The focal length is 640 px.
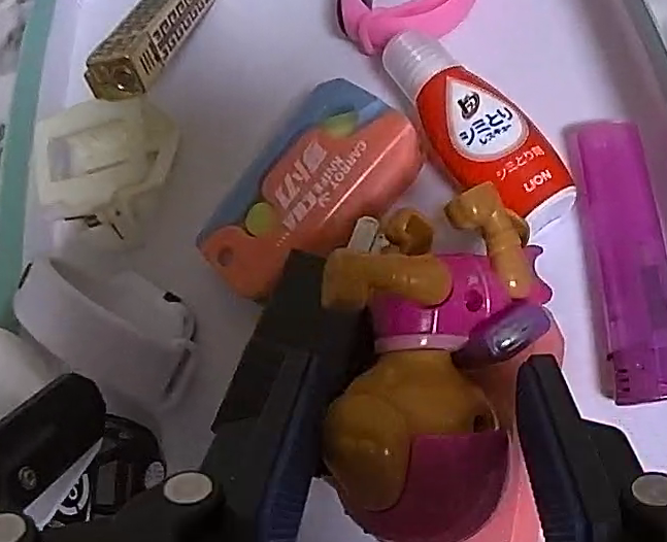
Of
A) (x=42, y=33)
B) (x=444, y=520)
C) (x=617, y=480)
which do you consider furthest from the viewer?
(x=42, y=33)

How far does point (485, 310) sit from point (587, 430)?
4.3 cm

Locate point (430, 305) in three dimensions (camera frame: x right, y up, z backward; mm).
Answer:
(19, -7, -126)

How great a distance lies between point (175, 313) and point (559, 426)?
0.137m

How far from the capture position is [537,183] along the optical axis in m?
0.158

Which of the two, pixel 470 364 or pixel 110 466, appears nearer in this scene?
pixel 470 364

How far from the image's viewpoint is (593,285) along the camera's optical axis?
0.543ft

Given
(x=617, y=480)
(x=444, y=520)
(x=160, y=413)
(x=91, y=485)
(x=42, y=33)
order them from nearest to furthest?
(x=617, y=480) → (x=444, y=520) → (x=91, y=485) → (x=160, y=413) → (x=42, y=33)

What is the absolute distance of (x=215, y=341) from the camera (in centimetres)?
20.2

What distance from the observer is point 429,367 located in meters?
0.122

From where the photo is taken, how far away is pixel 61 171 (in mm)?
214

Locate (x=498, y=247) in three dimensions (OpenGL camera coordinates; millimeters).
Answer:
(37, 5, -141)

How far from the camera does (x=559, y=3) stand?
0.623ft

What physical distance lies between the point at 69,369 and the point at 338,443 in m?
0.098

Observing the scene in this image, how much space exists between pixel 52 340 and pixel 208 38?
133mm

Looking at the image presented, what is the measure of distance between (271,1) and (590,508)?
0.708 feet

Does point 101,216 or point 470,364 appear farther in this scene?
point 101,216

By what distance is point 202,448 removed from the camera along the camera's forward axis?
0.194 m

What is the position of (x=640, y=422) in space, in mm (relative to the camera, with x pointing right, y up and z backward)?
(80, -43, -152)

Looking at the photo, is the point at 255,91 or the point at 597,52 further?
the point at 255,91

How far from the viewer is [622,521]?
0.072 metres

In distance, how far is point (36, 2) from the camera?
0.246 metres

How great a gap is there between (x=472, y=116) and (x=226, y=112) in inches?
3.81
